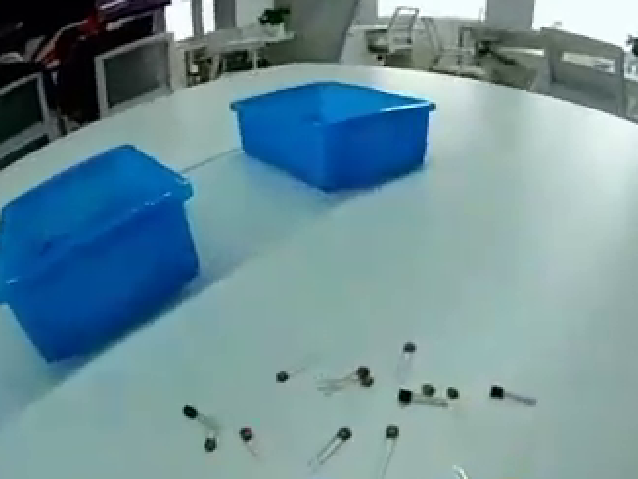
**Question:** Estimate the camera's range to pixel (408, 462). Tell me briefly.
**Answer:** Pixel (408, 462) appears at a camera distance of 0.125 meters.

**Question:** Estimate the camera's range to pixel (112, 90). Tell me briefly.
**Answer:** Pixel (112, 90) appears at a camera distance of 1.833 meters.

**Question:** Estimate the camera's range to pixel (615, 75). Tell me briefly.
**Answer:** Pixel (615, 75) appears at a camera distance of 1.391 meters.

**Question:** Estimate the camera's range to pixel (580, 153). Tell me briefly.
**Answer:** Pixel (580, 153) appears at a camera distance of 0.395 meters.

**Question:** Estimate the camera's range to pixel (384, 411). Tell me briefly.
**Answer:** Pixel (384, 411) appears at a camera distance of 0.145 meters.

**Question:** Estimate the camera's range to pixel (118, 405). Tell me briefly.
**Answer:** Pixel (118, 405) appears at a camera distance of 0.161 meters.

